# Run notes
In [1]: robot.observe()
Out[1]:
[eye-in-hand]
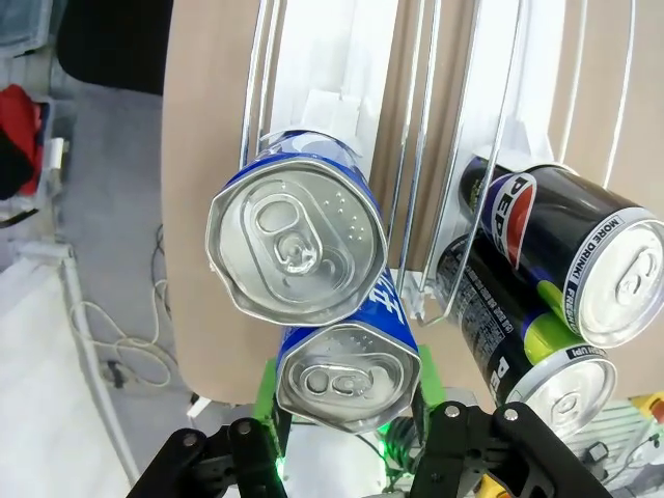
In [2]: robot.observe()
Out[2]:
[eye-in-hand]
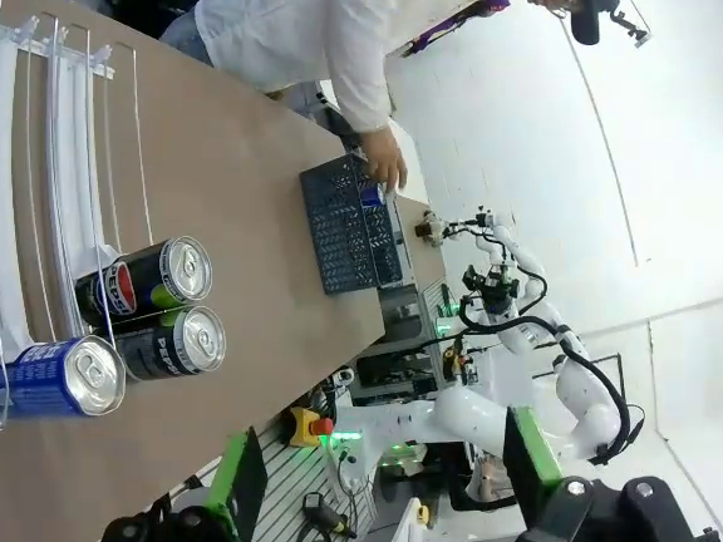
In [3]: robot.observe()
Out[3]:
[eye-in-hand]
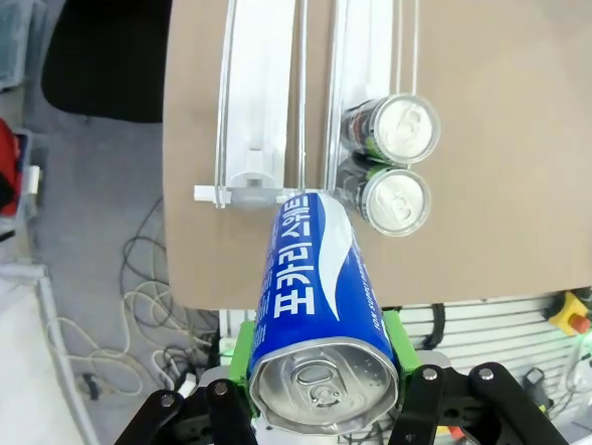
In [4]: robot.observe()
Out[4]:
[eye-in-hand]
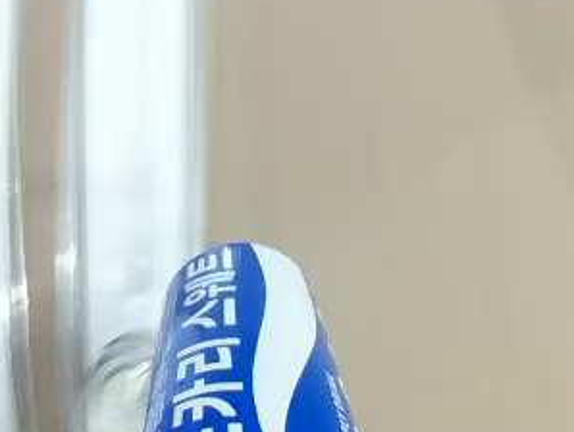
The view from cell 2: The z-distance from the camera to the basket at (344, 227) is 0.96 metres.
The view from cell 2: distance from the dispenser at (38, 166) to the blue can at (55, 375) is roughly 0.25 metres
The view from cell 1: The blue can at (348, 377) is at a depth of 0.12 metres.
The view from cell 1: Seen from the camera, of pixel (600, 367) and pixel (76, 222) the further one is pixel (76, 222).
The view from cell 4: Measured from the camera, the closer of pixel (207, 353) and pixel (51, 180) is pixel (207, 353).
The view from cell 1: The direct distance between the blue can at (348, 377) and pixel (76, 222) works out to 1.45 metres.
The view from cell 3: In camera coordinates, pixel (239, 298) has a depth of 0.44 metres.
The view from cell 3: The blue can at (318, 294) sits 0.12 metres from the camera.
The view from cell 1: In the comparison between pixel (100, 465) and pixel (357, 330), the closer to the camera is pixel (357, 330).
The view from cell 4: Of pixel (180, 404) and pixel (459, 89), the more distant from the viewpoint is pixel (459, 89).
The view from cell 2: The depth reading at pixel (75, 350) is 0.24 metres.
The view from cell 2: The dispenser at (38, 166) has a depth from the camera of 0.37 metres.
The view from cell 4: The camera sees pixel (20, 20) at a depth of 0.43 metres.
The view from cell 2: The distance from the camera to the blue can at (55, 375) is 0.23 metres.
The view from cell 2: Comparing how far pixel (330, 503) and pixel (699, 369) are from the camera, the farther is pixel (699, 369).
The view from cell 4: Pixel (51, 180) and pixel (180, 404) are 0.33 metres apart.
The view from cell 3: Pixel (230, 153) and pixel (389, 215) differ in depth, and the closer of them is pixel (389, 215).
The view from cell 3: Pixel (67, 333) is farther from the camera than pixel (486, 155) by 0.95 metres.
